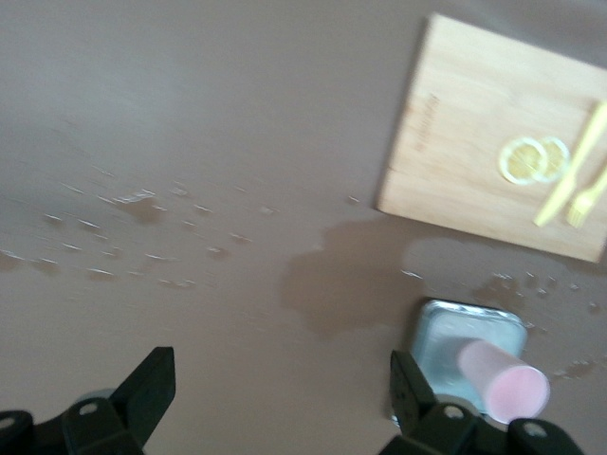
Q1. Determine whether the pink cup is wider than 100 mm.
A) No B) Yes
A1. A

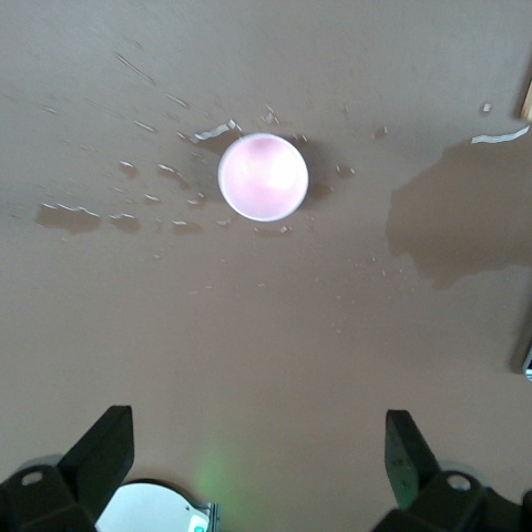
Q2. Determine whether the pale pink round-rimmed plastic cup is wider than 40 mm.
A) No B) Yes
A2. B

